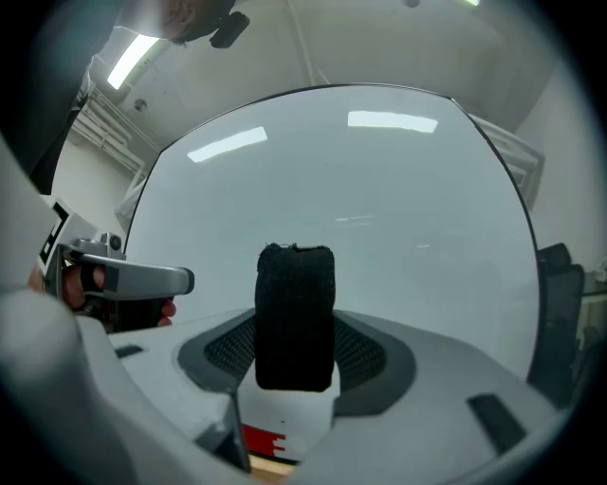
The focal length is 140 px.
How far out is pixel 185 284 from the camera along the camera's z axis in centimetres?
10.8

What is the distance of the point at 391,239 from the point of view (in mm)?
187

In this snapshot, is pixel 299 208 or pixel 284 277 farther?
pixel 299 208

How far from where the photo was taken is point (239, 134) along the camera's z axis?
331mm

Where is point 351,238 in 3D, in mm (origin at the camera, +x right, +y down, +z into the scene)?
(72, -4, 198)

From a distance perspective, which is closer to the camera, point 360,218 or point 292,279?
point 292,279

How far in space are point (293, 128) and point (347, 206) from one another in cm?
24.9

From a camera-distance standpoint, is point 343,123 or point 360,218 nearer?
point 360,218

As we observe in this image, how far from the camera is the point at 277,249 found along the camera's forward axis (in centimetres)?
10.5

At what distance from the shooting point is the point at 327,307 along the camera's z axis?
9.0 cm

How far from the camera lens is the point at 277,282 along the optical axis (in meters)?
0.095

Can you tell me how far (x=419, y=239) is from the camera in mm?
179

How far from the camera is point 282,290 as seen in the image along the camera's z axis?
0.094 m

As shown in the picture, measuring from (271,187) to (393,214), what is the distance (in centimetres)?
21.1

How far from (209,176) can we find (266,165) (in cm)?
16.0

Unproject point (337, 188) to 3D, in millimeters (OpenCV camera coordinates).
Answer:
(59, -88, 225)

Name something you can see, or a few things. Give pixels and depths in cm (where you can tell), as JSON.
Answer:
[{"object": "eraser", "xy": [295, 317]}, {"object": "pale board", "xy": [379, 190], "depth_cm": 21.1}]

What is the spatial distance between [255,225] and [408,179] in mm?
279
